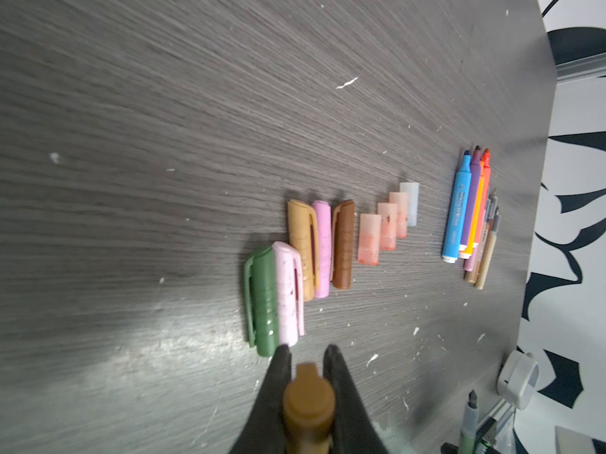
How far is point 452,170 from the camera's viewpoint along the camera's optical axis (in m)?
0.29

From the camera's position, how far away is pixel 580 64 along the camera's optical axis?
1.895 feet

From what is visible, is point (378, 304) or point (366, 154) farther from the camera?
point (378, 304)

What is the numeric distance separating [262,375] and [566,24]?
2.671ft

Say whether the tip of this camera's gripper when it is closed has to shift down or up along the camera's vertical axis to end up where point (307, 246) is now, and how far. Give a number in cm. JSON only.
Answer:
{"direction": "up", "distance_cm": 3.6}

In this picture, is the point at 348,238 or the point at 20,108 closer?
the point at 20,108

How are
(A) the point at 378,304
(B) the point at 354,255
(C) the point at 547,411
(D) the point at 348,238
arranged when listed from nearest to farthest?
(D) the point at 348,238 → (B) the point at 354,255 → (A) the point at 378,304 → (C) the point at 547,411

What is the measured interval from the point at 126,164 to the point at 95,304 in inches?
2.13

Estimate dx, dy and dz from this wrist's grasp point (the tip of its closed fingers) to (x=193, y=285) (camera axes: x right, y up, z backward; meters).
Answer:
(-0.054, 0.021, -0.030)

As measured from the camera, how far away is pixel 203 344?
0.13 m

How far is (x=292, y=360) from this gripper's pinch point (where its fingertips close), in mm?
85

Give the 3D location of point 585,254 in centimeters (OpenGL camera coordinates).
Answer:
(64.3, -5.8, -57.2)

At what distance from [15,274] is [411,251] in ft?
0.87

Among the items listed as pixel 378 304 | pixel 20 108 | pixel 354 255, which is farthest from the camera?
pixel 378 304

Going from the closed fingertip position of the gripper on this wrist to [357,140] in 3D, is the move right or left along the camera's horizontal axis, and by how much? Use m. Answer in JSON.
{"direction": "right", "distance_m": 0.040}

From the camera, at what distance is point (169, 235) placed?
0.12m

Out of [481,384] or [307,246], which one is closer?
[307,246]

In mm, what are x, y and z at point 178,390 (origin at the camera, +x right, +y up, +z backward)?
(-61, -75, -128)

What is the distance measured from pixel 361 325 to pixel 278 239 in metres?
0.11

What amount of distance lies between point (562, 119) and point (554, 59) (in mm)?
137

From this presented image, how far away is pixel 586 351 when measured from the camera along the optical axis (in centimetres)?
56.1

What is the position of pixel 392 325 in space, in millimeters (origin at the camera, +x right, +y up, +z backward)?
(86, -88, -245)

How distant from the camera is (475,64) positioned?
0.976 feet

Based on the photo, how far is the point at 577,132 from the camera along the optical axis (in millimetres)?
596

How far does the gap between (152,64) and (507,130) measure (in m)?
0.49

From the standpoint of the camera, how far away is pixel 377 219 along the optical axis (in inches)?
7.46

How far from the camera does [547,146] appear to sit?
63.6cm
